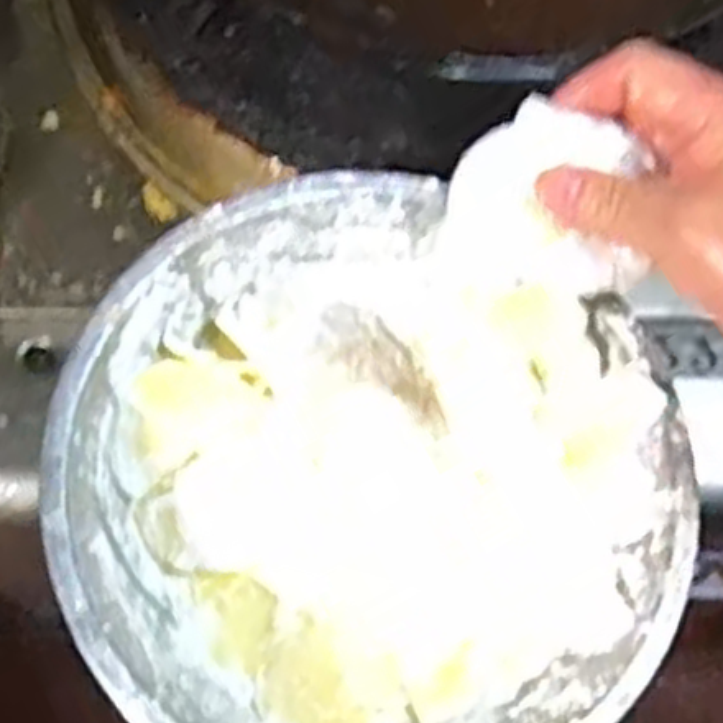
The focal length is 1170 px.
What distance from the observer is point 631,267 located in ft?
1.414

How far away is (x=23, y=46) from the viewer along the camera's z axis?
0.790m

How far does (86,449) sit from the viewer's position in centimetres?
48.4

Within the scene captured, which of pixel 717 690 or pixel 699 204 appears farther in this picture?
pixel 717 690

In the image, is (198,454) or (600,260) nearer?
(600,260)

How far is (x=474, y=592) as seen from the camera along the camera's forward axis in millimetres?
523

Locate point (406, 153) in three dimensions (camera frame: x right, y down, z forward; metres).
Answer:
(0.026, -0.118, 0.668)

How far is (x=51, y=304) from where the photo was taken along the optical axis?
73.6 cm

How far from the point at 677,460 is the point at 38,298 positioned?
0.421m

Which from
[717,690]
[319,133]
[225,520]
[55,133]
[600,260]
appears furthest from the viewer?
[717,690]

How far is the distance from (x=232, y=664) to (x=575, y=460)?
179 mm

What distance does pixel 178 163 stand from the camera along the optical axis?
2.495 feet

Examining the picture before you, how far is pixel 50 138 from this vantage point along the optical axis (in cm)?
77.2

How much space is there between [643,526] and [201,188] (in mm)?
383

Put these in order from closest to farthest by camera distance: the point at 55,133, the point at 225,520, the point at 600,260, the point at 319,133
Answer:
the point at 600,260
the point at 225,520
the point at 319,133
the point at 55,133

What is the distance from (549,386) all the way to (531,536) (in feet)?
0.223

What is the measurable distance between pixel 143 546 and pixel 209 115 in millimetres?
312

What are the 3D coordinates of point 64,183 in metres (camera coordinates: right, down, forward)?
(-0.194, -0.116, 0.763)

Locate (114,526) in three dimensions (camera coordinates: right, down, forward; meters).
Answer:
(-0.107, 0.071, 0.501)

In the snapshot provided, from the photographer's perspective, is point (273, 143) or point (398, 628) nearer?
point (398, 628)

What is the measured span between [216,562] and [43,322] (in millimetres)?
281

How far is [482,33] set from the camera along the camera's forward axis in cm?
68.1

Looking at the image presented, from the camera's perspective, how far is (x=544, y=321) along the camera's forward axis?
0.452m
